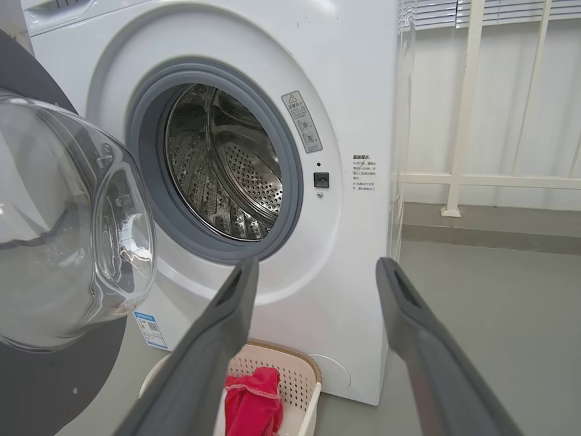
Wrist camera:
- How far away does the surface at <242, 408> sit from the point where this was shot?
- 471 millimetres
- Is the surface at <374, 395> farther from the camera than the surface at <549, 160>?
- No
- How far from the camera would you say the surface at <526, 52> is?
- 1061 millimetres
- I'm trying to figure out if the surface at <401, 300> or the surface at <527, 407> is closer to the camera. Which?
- The surface at <401, 300>
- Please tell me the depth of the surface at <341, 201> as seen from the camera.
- 420 millimetres
